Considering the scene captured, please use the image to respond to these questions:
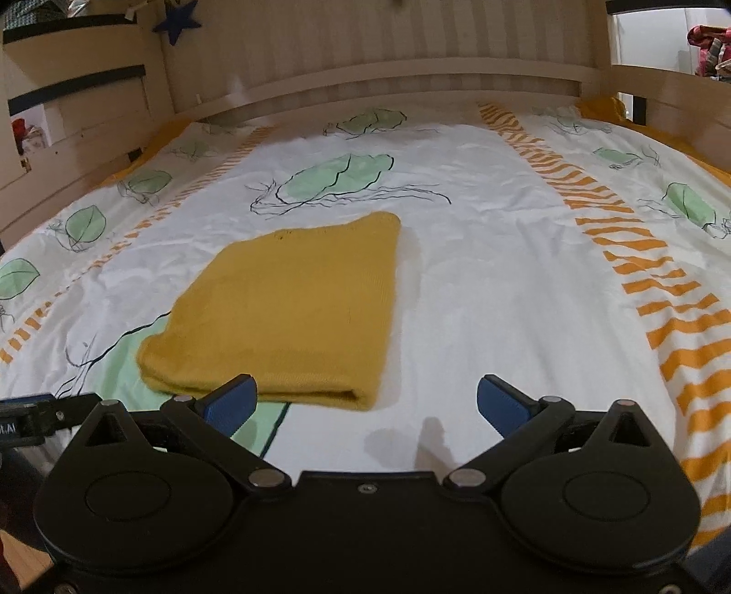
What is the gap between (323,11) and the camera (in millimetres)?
962

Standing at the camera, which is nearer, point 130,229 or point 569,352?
point 569,352

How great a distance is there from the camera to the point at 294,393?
199mm

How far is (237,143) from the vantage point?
3.509 ft

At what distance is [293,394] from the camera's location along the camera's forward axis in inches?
7.83

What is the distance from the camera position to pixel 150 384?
0.218 metres

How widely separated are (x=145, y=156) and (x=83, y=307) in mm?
919

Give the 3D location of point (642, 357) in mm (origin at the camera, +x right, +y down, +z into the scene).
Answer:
(189, 41, 177)

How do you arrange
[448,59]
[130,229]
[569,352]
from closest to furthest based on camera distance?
[569,352], [130,229], [448,59]

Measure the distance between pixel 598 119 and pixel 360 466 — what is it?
50.67 inches

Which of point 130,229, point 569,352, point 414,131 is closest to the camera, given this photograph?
point 569,352

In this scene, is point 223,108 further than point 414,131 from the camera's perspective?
Yes

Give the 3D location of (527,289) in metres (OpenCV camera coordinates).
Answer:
(0.129, -0.008, 0.256)

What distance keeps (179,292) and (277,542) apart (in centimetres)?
37.6

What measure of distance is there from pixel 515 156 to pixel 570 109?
2.345 feet

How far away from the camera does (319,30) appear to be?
1.014m

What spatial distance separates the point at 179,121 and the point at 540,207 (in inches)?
56.46

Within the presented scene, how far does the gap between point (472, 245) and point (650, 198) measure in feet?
1.159

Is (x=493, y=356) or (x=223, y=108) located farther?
(x=223, y=108)

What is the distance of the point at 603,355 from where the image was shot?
0.611ft

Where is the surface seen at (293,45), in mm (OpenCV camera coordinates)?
(-305, -1013, 1057)

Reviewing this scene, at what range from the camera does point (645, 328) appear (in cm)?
19.5

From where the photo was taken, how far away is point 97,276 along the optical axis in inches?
17.22
